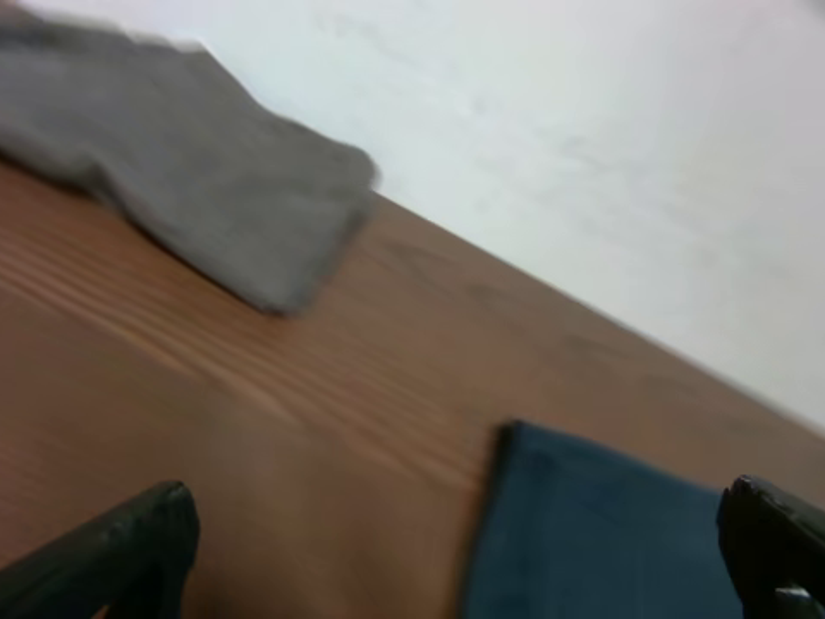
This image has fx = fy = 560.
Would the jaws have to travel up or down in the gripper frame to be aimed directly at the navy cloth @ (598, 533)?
Down.

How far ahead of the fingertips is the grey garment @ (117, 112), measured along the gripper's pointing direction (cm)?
~34.0 centimeters.

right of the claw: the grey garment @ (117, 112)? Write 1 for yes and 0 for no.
0

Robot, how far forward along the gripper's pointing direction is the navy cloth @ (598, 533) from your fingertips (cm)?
~18.1 centimeters.

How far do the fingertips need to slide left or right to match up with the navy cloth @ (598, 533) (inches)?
Right by 3.5 inches.

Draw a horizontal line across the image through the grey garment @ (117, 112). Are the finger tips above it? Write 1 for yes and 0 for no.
0.

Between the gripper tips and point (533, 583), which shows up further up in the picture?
The gripper tips.

